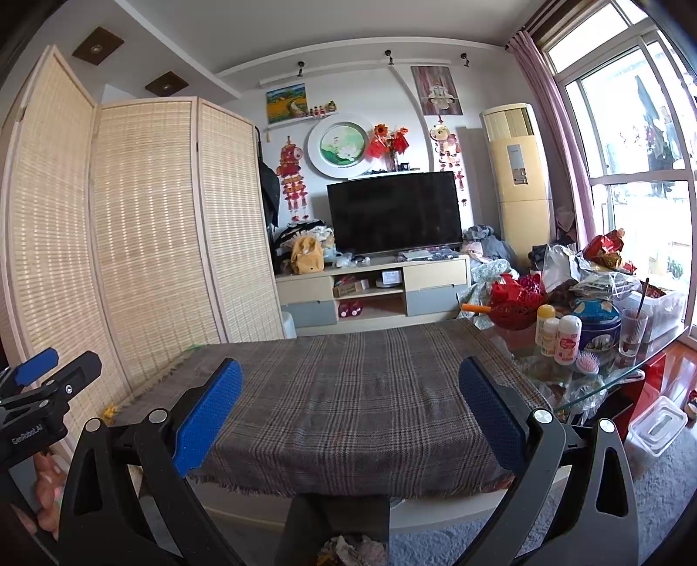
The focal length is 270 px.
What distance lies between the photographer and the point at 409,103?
6.672ft

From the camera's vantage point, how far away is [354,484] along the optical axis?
38.6 centimetres

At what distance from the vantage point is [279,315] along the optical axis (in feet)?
4.96

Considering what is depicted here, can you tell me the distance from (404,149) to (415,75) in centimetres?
89.8

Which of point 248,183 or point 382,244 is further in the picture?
point 382,244

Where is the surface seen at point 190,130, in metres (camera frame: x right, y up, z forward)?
(-0.677, 0.670, 0.860)

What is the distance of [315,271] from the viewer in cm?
193.3

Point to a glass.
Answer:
(632,333)

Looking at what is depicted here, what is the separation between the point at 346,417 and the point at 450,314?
158.2cm

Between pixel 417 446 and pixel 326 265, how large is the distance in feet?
5.86

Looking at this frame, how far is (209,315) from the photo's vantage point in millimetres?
1010

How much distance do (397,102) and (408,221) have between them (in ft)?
3.86

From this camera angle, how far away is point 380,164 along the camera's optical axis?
2.19 m

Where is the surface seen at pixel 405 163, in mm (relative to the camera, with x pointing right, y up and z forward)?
(511, 1088, 2169)

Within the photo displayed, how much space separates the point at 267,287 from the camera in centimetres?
142.0

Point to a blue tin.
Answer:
[597,325]

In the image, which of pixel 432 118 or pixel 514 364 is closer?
pixel 514 364

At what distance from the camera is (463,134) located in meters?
2.05

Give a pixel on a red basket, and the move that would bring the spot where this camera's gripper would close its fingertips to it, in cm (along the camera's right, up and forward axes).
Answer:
(516, 301), offset (48.1, -0.5, 53.0)

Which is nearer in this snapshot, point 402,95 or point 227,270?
point 227,270

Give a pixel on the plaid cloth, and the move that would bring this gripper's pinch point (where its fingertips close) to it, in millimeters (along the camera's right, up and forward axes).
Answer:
[349, 392], offset (1, -191, 419)

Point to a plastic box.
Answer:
(658,425)
